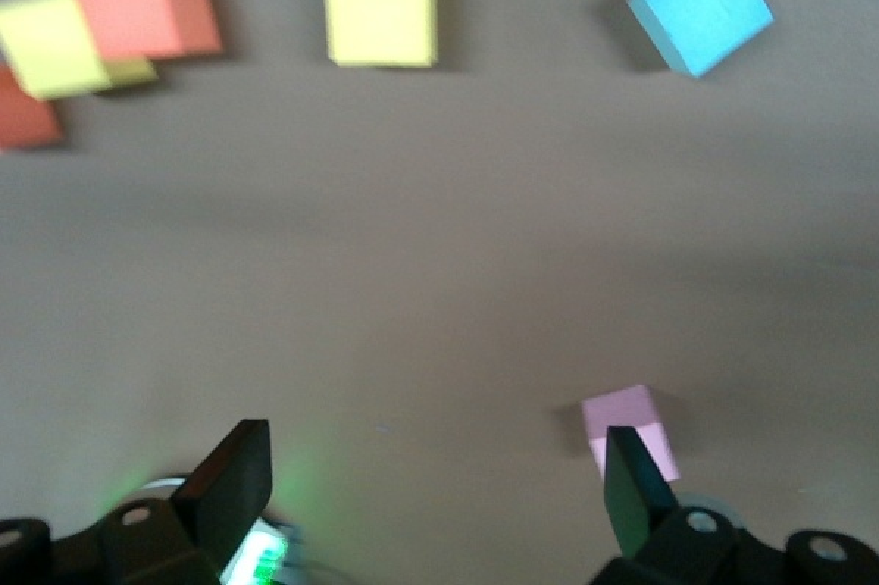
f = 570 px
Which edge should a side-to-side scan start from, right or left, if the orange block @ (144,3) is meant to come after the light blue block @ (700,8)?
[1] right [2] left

1

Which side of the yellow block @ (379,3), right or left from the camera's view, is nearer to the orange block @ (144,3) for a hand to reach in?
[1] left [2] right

1

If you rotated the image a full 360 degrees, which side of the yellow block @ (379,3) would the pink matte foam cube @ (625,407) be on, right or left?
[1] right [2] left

1

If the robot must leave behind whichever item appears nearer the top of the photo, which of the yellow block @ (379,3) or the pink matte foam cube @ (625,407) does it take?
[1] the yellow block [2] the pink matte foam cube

2

